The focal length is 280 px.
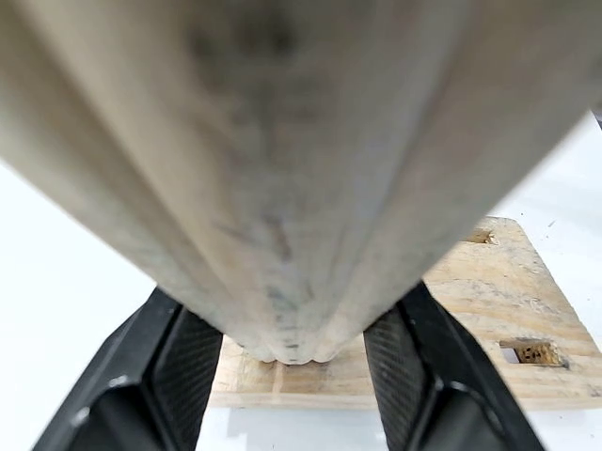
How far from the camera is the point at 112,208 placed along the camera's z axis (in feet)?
0.126

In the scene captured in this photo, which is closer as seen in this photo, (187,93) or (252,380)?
(187,93)

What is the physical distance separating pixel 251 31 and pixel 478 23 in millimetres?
20

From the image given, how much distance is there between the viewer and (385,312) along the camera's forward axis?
6.7 cm

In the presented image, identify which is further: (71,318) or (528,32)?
(71,318)

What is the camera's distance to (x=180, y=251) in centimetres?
4.7

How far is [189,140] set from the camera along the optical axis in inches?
1.21

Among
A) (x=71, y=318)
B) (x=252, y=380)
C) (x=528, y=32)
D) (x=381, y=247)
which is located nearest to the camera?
(x=528, y=32)

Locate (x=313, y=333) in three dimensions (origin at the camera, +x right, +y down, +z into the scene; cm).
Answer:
(0.3, 2.4, 7.3)

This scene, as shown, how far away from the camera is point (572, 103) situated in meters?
0.030

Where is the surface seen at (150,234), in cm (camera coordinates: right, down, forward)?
(-2.3, -0.1, 4.3)

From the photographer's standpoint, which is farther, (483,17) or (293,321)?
(293,321)

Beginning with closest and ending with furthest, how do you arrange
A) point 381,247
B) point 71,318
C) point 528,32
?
point 528,32
point 381,247
point 71,318

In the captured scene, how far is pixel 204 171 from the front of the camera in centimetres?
3.4

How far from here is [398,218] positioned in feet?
0.135

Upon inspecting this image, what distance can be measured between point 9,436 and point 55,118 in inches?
6.41

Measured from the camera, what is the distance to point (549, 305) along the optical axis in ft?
0.480

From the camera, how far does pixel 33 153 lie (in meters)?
0.032

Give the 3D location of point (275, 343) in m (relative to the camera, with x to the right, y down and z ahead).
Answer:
(-0.007, 0.029, 0.080)

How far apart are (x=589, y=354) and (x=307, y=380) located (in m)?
0.136

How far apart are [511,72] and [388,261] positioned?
0.102 ft

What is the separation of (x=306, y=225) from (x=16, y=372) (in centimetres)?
17.2

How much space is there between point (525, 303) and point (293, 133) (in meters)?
0.168
